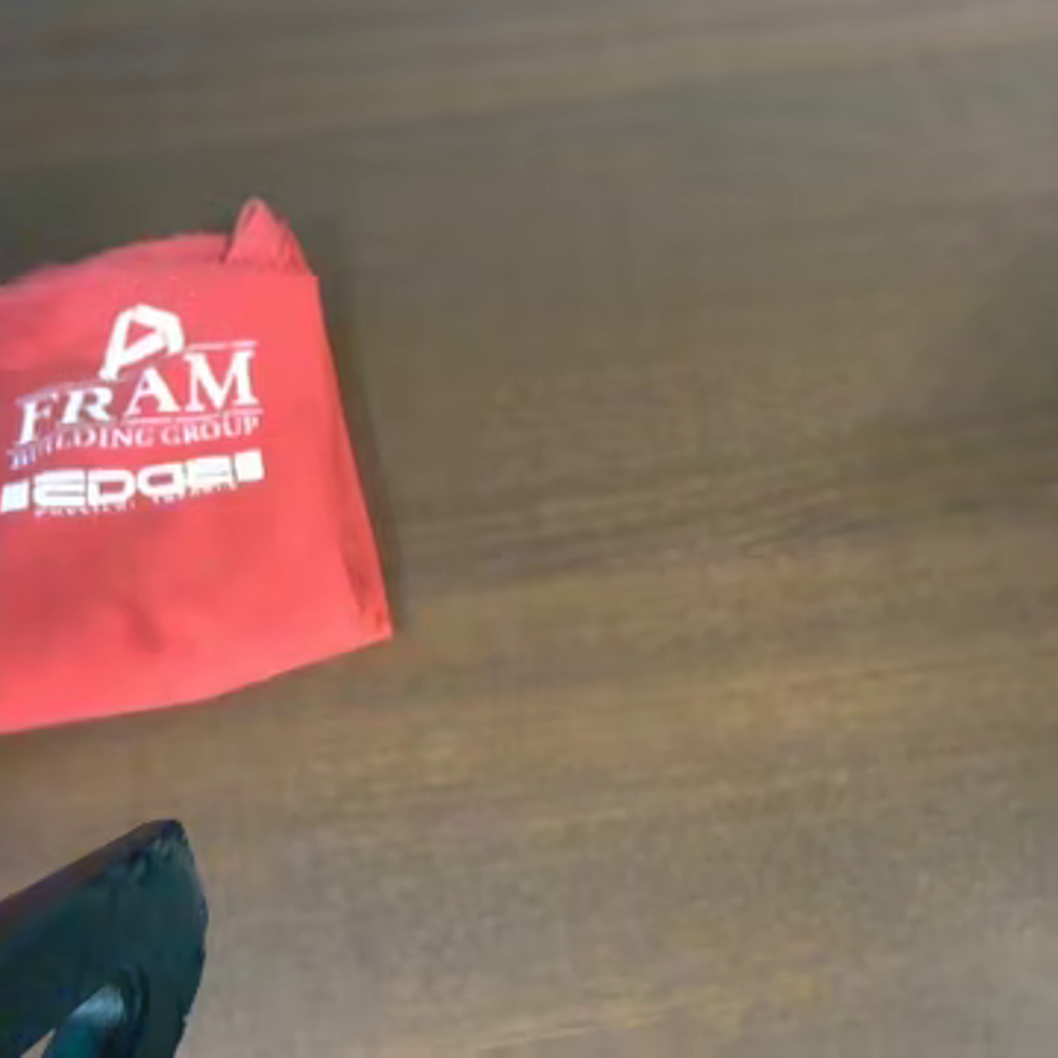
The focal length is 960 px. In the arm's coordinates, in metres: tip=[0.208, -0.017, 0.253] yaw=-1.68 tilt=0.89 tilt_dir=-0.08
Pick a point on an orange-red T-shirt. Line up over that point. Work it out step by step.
Orange-red T-shirt: pixel (83, 486)
Spot straight below the gripper: (693, 940)
Error right in the picture ≈ -0.234 m
Error up in the picture ≈ 0.157 m
Picture right, in the arm's axes = (cos(yaw), sin(yaw)) = (cos(-1.68), sin(-1.68)) = (-0.109, -0.994)
Picture up, in the arm's axes = (-sin(yaw), cos(yaw)) = (0.994, -0.109)
Move = error right · picture right + error up · picture up = -0.234 · (-0.109, -0.994) + 0.157 · (0.994, -0.109) = (0.182, 0.215) m
Target = tip + move = (0.208, -0.017) + (0.182, 0.215) = (0.390, 0.198) m
Distance to move = √(0.182² + 0.215²) = 0.282 m
Lined up to begin with (within 0.02 m)? 0.282 ≥ 0.02, so no
